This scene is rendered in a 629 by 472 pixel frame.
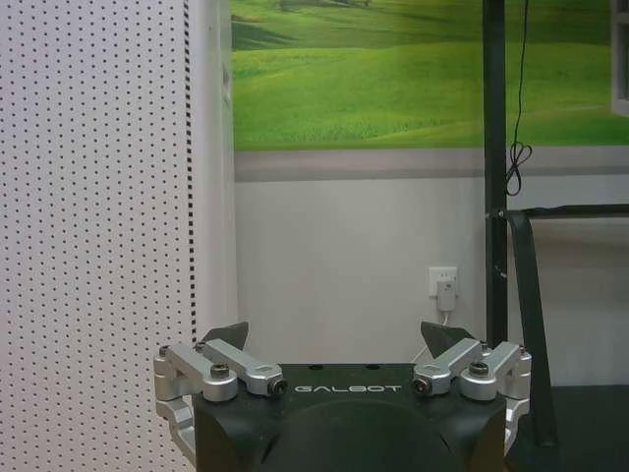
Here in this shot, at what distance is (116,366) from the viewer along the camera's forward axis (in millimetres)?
598

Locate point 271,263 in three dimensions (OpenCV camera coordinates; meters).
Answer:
(-0.124, 0.058, 1.104)

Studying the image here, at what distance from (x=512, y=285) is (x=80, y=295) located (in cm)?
108.3

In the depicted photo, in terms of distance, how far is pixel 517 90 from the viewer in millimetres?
1122

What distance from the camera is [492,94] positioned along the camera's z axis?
993 mm

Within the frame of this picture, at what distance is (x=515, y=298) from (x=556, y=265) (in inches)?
6.36

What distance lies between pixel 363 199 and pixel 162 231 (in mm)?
641

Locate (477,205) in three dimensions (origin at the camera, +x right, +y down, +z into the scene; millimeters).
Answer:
(470, -109, 1124)

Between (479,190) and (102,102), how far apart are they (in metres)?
0.965

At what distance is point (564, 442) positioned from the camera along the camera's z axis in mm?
826

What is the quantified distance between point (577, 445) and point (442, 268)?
0.503 m

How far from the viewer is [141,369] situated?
1.967 ft

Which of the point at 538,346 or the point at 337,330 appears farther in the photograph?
the point at 337,330

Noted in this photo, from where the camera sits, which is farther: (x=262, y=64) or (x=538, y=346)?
(x=262, y=64)

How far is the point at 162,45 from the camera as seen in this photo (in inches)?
23.33

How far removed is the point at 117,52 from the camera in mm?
589

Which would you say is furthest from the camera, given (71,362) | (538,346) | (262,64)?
(262,64)

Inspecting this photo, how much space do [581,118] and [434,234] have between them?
21.92 inches

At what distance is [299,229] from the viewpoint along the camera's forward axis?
1104 mm

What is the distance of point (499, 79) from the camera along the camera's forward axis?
3.245 feet

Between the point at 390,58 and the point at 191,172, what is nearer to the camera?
the point at 191,172

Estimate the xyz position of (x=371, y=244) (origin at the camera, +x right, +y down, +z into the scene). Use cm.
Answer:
(15.9, 0.5, 111.4)

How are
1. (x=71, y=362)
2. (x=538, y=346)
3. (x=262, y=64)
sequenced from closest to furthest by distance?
(x=71, y=362), (x=538, y=346), (x=262, y=64)
